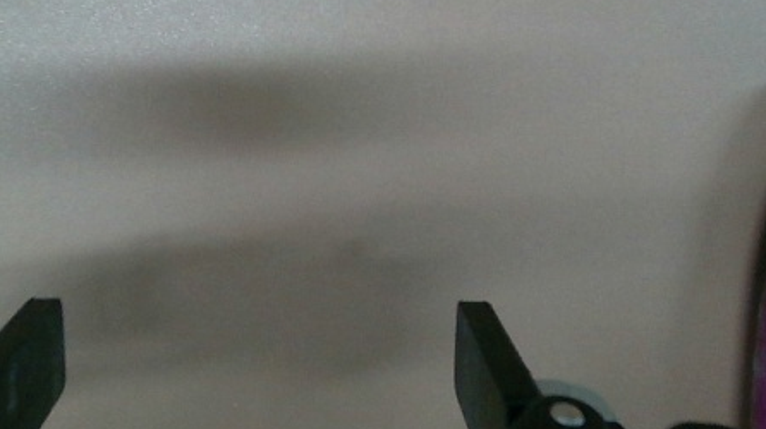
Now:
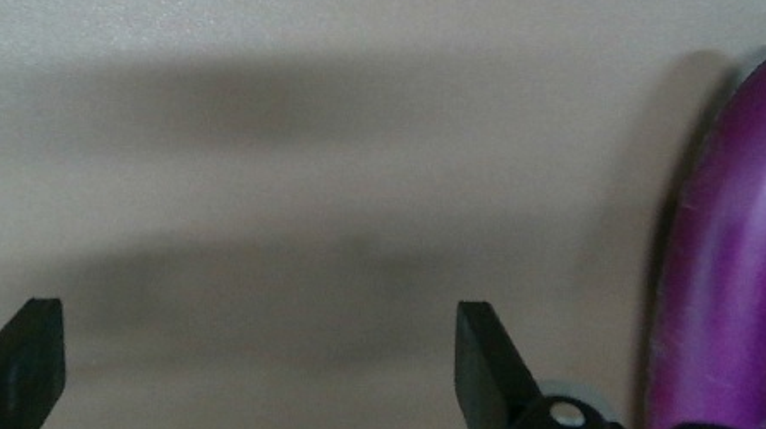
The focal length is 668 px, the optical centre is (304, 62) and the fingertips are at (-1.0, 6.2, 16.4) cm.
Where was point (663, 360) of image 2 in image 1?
[763, 381]
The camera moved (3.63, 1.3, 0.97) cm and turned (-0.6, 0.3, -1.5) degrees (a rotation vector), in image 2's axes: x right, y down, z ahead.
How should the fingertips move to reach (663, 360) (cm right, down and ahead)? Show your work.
Match in image 1: (763, 381)
Lens distortion: small
Corrected for the turn = (763, 381) rotated by (0.6, -0.3, 1.5) degrees = (747, 383)
Shift in x = 747 − 663 = 84 px
Pixels from centre = 747 − 304 = 443 px
Depth = (focal length × move right − pixels from centre × move ahead) ÷ shift = (668 × 3.63 − 443 × 0.97) ÷ 84 = (2424.84 − 429.71) ÷ 84 = 1995.13 ÷ 84 = 23.8 cm
Right of the camera ≈ 13.0 cm
Down from the camera ≈ 10.7 cm
Offset = (right, down, depth) − fingertips = (13.0, 10.7, 23.8) − (-1.0, 6.2, 16.4) = (14.0, 4.5, 7.4) cm
Between the fingers? no
